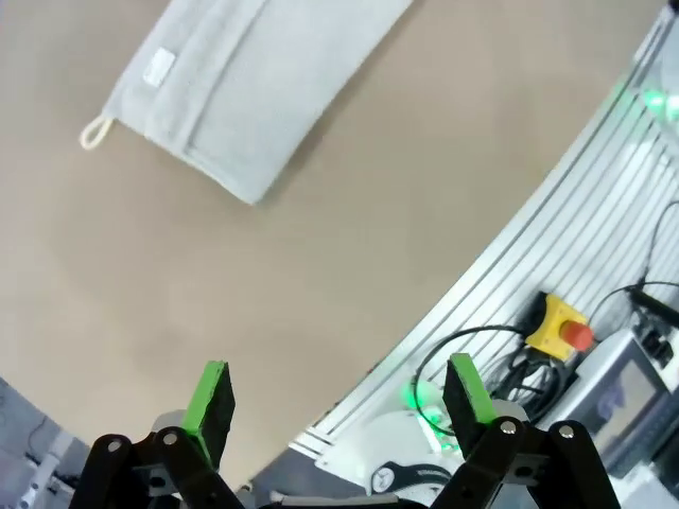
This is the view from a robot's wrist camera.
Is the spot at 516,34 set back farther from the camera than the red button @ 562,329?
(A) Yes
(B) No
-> (B) No
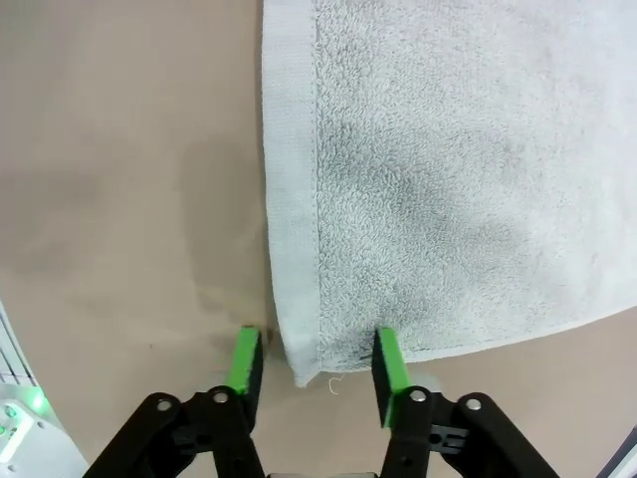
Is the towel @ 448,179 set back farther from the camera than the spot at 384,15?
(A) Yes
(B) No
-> (A) Yes
